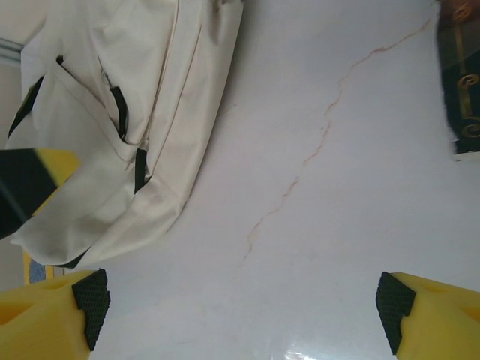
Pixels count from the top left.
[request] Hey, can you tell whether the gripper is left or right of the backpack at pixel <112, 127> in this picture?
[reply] right
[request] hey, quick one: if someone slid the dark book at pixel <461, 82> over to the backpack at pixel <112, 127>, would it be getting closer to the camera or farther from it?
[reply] farther
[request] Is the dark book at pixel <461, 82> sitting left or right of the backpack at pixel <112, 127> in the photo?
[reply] right
